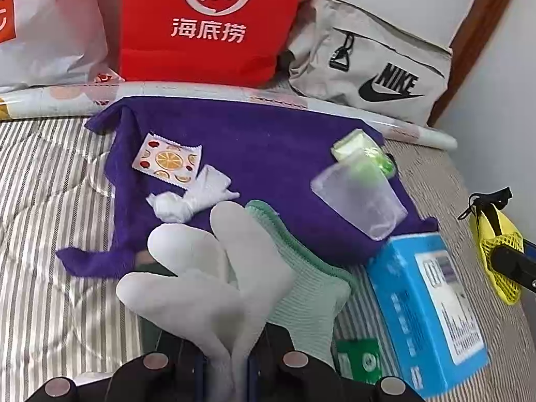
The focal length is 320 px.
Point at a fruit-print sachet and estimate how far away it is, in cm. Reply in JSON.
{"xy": [168, 159], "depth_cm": 32.2}
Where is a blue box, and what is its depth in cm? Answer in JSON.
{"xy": [430, 314], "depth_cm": 22.7}
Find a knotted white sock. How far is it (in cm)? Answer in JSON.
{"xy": [192, 198], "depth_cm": 28.7}
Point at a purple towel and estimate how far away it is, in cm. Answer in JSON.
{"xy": [269, 149], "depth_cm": 37.8}
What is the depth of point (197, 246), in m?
0.104
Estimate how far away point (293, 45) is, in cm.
42.1
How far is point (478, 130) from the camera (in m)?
0.548
